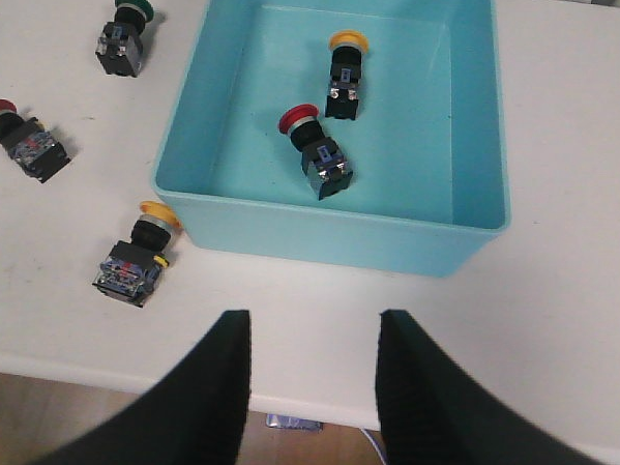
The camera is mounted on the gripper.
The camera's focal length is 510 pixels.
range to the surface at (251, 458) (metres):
1.072
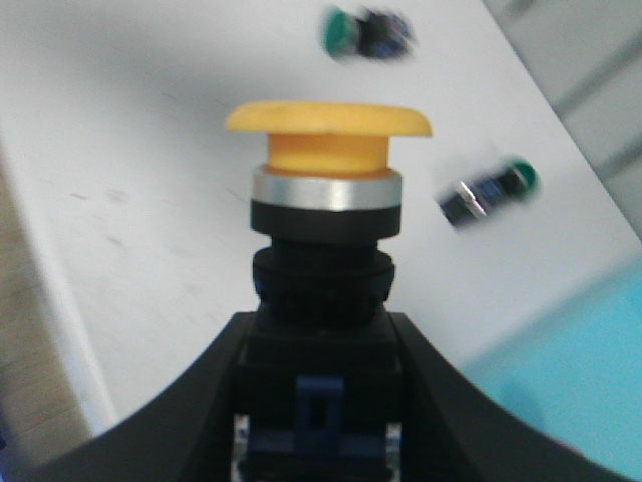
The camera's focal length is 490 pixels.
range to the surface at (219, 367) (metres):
0.086
